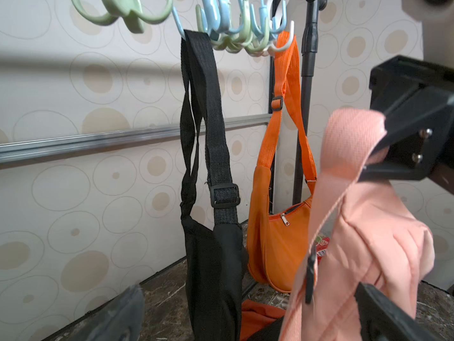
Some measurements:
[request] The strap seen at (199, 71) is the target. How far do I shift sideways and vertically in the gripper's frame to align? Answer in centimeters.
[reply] You'd move 5.2 cm to the left and 7.8 cm up.
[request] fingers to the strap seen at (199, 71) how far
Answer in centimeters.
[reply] Estimated at 20.8 cm.
